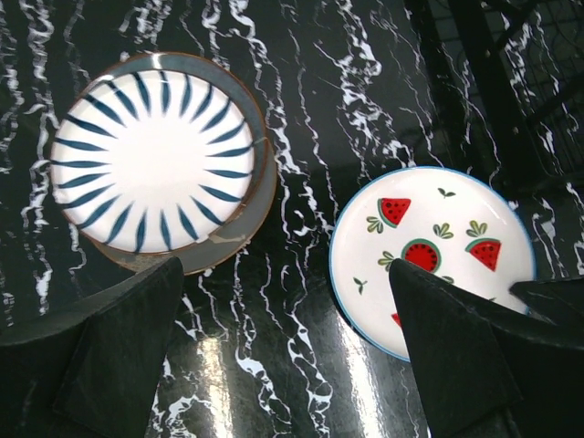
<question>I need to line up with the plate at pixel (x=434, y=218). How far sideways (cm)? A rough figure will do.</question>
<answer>Just about 15cm to the right.</answer>
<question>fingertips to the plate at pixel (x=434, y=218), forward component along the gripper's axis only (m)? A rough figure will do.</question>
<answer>Roughly 0.17m ahead of the tips.</answer>
